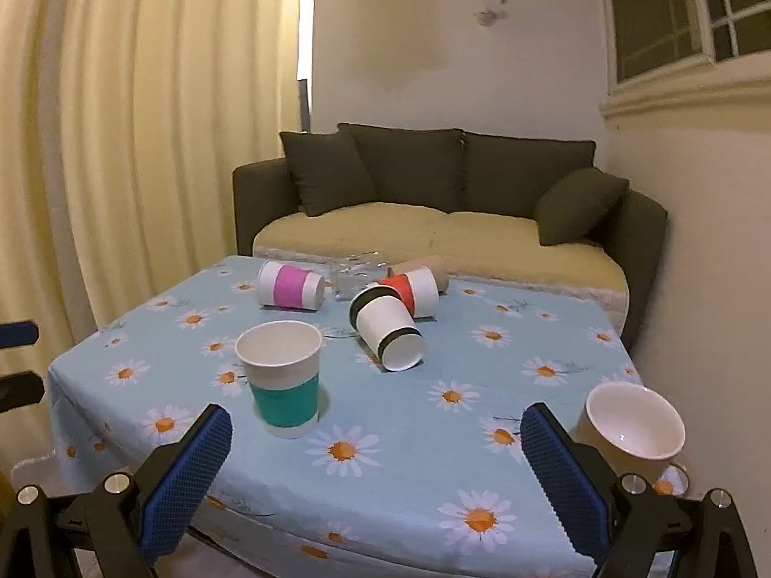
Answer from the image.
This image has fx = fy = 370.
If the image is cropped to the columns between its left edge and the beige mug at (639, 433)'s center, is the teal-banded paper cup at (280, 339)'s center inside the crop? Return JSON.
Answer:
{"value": "yes"}
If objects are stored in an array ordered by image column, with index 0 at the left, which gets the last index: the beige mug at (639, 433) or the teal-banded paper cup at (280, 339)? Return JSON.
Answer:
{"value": "the beige mug"}
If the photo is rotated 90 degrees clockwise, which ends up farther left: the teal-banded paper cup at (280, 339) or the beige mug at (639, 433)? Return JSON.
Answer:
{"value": "the beige mug"}
